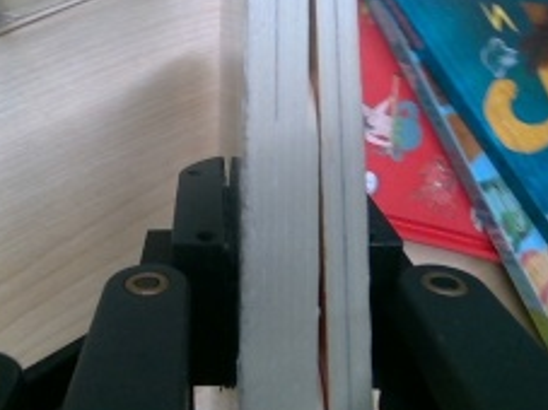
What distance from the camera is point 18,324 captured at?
0.194 metres

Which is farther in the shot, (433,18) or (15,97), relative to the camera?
(433,18)

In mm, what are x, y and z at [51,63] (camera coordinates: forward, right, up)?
(200, -89, 57)

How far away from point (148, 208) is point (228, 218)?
5.04 inches

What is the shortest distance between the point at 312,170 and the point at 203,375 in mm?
37

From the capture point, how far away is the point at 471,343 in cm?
6.6

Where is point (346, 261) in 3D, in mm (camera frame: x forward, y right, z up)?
(75, 10, -8)

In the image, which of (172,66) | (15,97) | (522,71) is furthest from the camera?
(522,71)

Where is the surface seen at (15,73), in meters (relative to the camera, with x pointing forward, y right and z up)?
(0.195, -0.102, 0.052)

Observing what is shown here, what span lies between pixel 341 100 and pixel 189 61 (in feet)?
0.507

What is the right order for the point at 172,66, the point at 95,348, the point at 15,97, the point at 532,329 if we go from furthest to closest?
the point at 532,329 → the point at 172,66 → the point at 15,97 → the point at 95,348

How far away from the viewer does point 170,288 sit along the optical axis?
0.074 meters

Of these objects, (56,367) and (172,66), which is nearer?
(56,367)

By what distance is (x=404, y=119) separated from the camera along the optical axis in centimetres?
23.9

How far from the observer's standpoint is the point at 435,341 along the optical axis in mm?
67

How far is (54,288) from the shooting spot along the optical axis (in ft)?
0.652

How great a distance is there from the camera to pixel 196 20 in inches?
8.67

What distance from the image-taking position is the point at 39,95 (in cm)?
19.8

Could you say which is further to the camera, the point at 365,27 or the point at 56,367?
the point at 365,27

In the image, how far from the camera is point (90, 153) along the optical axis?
204 mm

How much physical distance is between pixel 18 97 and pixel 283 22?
0.157 m
